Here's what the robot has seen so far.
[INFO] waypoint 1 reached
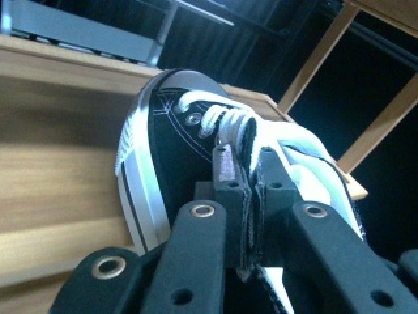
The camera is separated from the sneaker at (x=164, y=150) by 13.3 cm.
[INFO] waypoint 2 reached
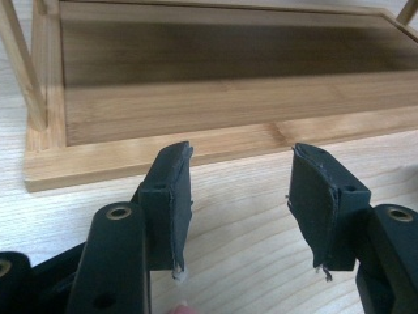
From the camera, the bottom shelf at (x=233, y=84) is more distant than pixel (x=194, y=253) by 9.1 cm.
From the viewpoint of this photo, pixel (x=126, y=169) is 15.9 cm away.
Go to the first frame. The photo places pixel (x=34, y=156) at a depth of 17.2 cm.
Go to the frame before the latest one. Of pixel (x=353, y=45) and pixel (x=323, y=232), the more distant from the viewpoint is pixel (x=353, y=45).
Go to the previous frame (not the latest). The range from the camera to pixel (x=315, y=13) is 128.6 cm.
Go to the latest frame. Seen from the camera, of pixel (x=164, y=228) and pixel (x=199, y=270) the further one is pixel (x=199, y=270).
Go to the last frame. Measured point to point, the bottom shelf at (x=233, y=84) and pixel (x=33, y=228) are 17.1 cm apart.
